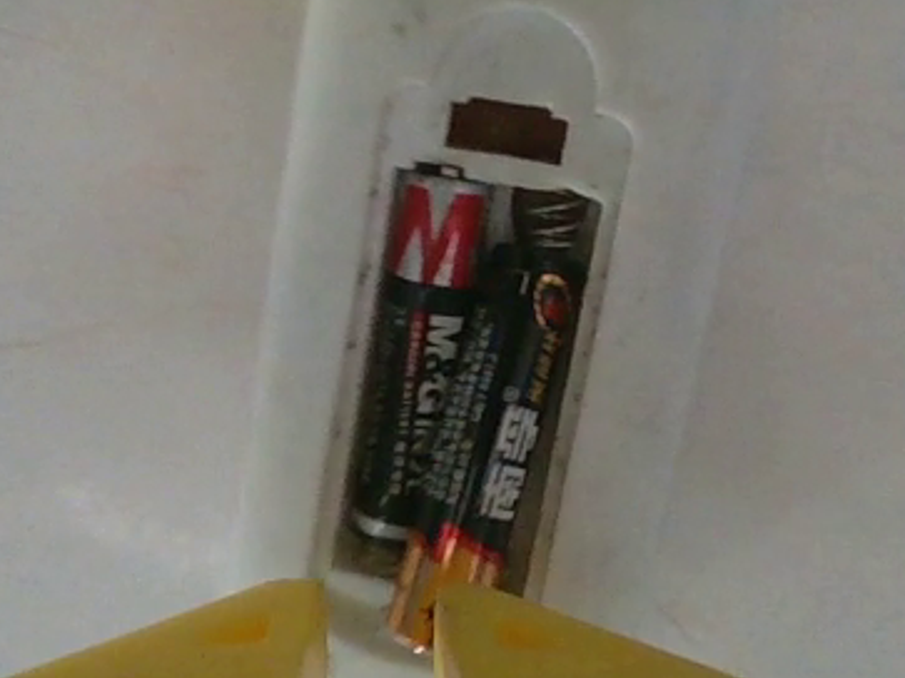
1. Relative to the gripper's current aim, how far over and up or down is the remote control at <711, 180>? Answer in centimetres. Round it. Leave out the unit. Count right and down as positive.
(+3, -4)
2. distance camera the remote control at <711, 180>
Answer in centimetres. Round it. Leave out the unit.
10
